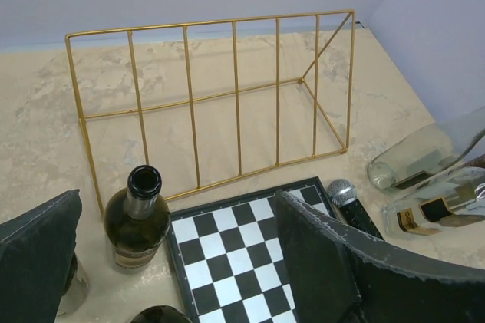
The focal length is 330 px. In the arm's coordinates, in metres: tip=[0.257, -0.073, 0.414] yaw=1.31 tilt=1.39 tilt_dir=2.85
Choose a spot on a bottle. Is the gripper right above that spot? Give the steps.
Bottle: pixel (136, 215)
Where the gripper would land: (132, 295)
Error right in the image ≈ -0.012 m
Error up in the image ≈ 0.044 m
Image right, in the arm's axes = (cos(yaw), sin(yaw)) = (cos(1.31), sin(1.31)) = (0.258, 0.966)
Image up, in the arm's axes = (-sin(yaw), cos(yaw)) = (-0.966, 0.258)
Move = error right * image right + error up * image up = -0.012 * (0.258, 0.966) + 0.044 * (-0.966, 0.258) = (-0.046, 0.000) m
Goal = tip + move = (0.257, -0.073) + (-0.046, 0.000) = (0.211, -0.073) m
Distance to move = sqrt((-0.046)^2 + 0.000^2) = 0.046 m
Lined up (within 0.02 m)? 0.046 >= 0.02, so no
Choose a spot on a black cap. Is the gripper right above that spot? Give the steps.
Black cap: pixel (145, 180)
Where the gripper would land: (132, 295)
Error right in the image ≈ -0.008 m (as if seen from straight overhead; perspective puts the point's pixel right of the landing spot)
Error up in the image ≈ 0.059 m
Image right, in the arm's axes = (cos(yaw), sin(yaw)) = (cos(1.31), sin(1.31)) = (0.258, 0.966)
Image up, in the arm's axes = (-sin(yaw), cos(yaw)) = (-0.966, 0.258)
Move = error right * image right + error up * image up = -0.008 * (0.258, 0.966) + 0.059 * (-0.966, 0.258) = (-0.059, 0.007) m
Goal = tip + move = (0.257, -0.073) + (-0.059, 0.007) = (0.198, -0.066) m
Distance to move = sqrt((-0.059)^2 + 0.007^2) = 0.059 m
Lined up (within 0.02 m)? 0.059 >= 0.02, so no
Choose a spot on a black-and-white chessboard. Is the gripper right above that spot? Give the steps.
Black-and-white chessboard: pixel (222, 238)
Where the gripper would land: (132, 295)
Error right in the image ≈ 0.136 m
Error up in the image ≈ 0.088 m
Image right, in the arm's axes = (cos(yaw), sin(yaw)) = (cos(1.31), sin(1.31)) = (0.258, 0.966)
Image up, in the arm's axes = (-sin(yaw), cos(yaw)) = (-0.966, 0.258)
Move = error right * image right + error up * image up = 0.136 * (0.258, 0.966) + 0.088 * (-0.966, 0.258) = (-0.050, 0.154) m
Goal = tip + move = (0.257, -0.073) + (-0.050, 0.154) = (0.207, 0.081) m
Distance to move = sqrt((-0.050)^2 + 0.154^2) = 0.162 m
Lined up (within 0.02 m)? 0.162 >= 0.02, so no
